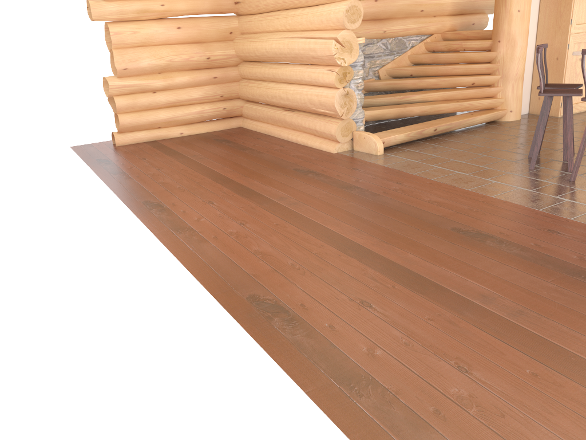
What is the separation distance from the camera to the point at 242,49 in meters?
8.80

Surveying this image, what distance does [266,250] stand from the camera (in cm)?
417

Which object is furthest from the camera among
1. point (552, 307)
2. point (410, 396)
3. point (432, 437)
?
point (552, 307)

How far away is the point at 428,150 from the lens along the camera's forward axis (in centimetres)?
695

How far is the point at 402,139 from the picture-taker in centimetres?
722

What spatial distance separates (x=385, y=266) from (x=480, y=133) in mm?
4859

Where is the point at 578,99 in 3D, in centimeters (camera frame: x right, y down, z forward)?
(494, -208, 878)

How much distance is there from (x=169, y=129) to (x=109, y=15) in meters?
2.02

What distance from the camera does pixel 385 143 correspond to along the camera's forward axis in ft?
23.0

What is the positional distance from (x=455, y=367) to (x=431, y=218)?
2.16 m

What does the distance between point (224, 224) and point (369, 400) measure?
2695 millimetres

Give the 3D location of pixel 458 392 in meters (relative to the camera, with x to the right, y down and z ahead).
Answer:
(0.80, 0.83, 2.44)

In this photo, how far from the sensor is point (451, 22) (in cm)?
910

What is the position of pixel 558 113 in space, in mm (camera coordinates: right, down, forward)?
(4491, -1794, 8574)

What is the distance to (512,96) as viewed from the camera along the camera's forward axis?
843cm

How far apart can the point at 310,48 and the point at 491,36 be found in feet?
11.3

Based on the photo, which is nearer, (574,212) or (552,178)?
(574,212)

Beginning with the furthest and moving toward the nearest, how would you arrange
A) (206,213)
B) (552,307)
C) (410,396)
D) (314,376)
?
(206,213) > (552,307) > (314,376) > (410,396)

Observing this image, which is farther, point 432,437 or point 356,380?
point 356,380

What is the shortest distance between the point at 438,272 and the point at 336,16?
425cm

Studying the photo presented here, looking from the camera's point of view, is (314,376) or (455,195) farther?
(455,195)

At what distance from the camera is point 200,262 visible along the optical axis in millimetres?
4017

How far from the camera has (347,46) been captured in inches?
264
